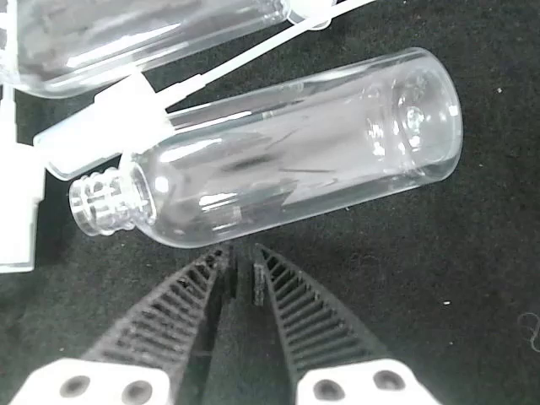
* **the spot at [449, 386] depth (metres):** 0.134
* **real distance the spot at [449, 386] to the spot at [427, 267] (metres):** 0.042
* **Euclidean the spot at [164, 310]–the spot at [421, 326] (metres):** 0.091
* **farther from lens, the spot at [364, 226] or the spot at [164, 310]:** spot at [364, 226]
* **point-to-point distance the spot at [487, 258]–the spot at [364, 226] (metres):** 0.044
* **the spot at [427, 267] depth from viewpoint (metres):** 0.138
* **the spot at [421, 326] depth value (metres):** 0.136
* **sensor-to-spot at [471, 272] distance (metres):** 0.137
